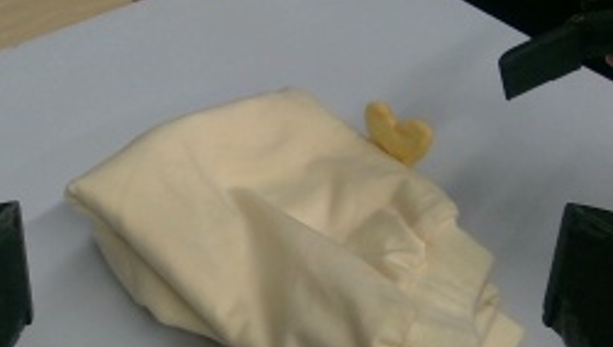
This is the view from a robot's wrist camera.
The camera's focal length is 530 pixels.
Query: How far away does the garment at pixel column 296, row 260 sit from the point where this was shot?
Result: 22.6 centimeters
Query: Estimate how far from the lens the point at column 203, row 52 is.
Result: 39.7 centimeters
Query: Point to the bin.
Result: I can't tell, because I don't see any bin.
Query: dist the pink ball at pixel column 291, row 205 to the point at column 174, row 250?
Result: I can't find the pink ball in this picture.
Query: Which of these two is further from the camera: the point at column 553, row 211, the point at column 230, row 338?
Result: the point at column 553, row 211
